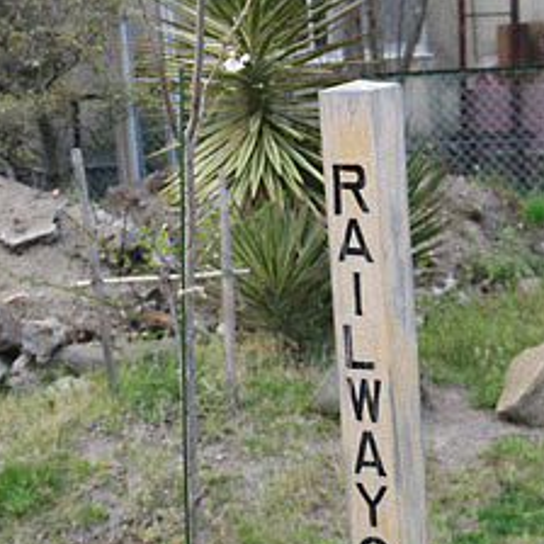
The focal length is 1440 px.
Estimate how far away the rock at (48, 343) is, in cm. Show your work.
Endpoints: (20, 340), (69, 340)
Actual size ≈ 30.6 cm
Apparent size = 69 - 20 = 49 px
Distance from the camera = focal length × actual size / apparent size = 1440 × 30.6 / 49 = 899.3 cm
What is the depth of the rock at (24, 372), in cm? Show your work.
Endpoints: (21, 354), (21, 390)
Actual size ≈ 22.0 cm
Apparent size = 390 - 354 = 36 px
Distance from the camera = focal length × actual size / apparent size = 1440 × 22.0 / 36 = 880.0 cm
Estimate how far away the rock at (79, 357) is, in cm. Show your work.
Endpoints: (55, 362), (103, 358)
Actual size ≈ 29.9 cm
Apparent size = √((103 - 55)² + (362 - 358)²) = 48 px
Distance from the camera = focal length × actual size / apparent size = 1440 × 29.9 / 48 = 897.0 cm
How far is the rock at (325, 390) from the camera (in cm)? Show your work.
Endpoints: (332, 362), (333, 417)
Actual size ≈ 31.5 cm
Apparent size = √((333 - 332)² + (417 - 362)²) = 55 px
Distance from the camera = focal length × actual size / apparent size = 1440 × 31.5 / 55 = 824.7 cm
